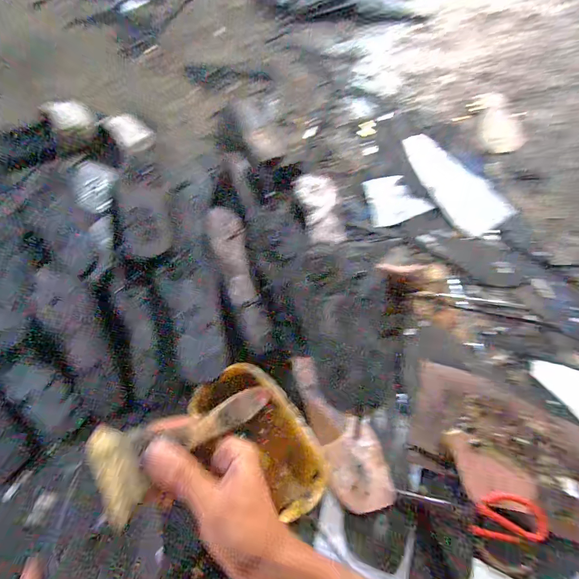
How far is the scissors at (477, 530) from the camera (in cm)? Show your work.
Edges: (396, 494), (546, 517)
Real size parallel to the image plane ≈ 21.7 cm
Apparent size = √((546 - 396)² + (517 - 494)²) = 152 px
Focal length ≈ 340 px
Depth = focal length · real size / apparent size = 340 · 21.7 / 152 = 48.5 cm
